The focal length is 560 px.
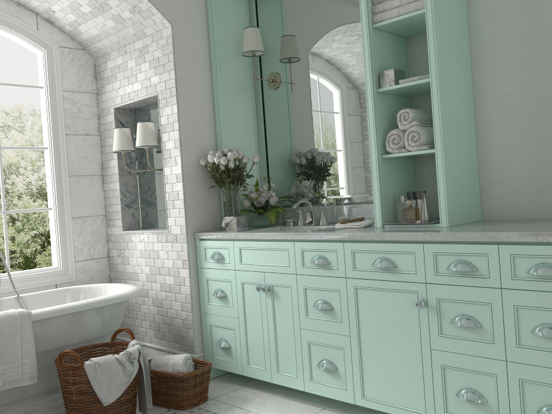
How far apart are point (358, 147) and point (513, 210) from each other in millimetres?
1215

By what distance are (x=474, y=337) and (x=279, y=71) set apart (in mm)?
2697

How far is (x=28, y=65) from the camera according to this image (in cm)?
976

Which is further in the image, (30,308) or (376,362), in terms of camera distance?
(30,308)

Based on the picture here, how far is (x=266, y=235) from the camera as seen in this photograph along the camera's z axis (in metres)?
3.79

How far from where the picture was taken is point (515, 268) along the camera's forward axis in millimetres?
2630

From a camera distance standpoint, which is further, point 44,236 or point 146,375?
point 44,236

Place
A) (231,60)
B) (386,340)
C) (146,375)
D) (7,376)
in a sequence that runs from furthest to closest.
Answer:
(231,60), (146,375), (7,376), (386,340)

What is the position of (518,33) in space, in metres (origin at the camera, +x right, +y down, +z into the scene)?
(1.42, -1.02, 3.23)

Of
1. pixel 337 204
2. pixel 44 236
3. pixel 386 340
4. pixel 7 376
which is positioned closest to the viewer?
pixel 386 340

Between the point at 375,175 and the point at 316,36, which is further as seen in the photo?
the point at 316,36

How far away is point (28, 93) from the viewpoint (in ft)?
32.0

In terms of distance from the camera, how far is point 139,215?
5.08 meters

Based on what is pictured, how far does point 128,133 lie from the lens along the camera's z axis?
4.77m

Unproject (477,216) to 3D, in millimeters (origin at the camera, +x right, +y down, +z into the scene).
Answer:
(1241, 56, 3423)

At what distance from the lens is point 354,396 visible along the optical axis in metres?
3.36

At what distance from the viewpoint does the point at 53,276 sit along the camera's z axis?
15.7 ft

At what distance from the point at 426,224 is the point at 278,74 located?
200 cm

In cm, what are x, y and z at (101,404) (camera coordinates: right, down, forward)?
(-104, 118, 338)

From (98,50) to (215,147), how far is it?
1.49 metres

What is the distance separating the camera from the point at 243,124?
469cm

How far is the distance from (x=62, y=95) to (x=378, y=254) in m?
3.23

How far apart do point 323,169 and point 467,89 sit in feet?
4.29
